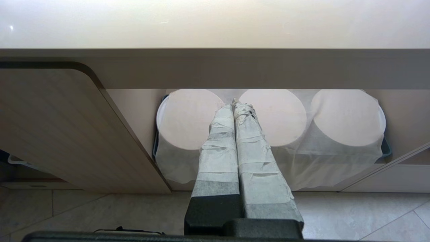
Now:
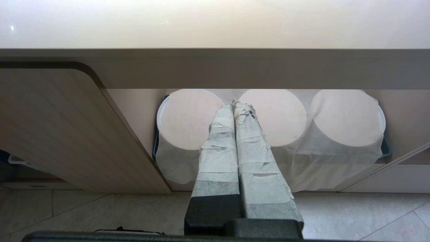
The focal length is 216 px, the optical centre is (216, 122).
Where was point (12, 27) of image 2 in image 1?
[11, 27]
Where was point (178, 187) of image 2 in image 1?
[179, 187]
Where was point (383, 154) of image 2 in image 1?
[383, 154]
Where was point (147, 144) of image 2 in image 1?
[147, 144]
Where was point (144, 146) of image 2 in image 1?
[144, 146]
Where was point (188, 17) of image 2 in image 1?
[187, 17]
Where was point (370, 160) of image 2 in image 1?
[370, 160]
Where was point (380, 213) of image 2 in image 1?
[380, 212]
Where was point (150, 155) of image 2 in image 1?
[150, 155]
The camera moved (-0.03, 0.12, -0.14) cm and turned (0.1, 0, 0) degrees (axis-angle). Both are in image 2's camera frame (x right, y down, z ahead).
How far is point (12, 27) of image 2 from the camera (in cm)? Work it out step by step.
Match in image 1: (11, 27)
Lens distortion: small
Corrected for the turn = (11, 27) rotated by (-0.1, 0, 0) degrees = (11, 27)
Shift in x = 11 - 12 = -1 px, too small to triangulate
Depth by eye: about 32.0 cm
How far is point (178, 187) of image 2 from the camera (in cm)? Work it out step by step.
Match in image 1: (179, 187)
Lens distortion: small
Corrected for the turn = (179, 187) rotated by (-0.1, 0, 0) degrees = (179, 187)
Shift in x = 179 - 178 = 1 px, too small to triangulate
Depth by eye: about 99.0 cm
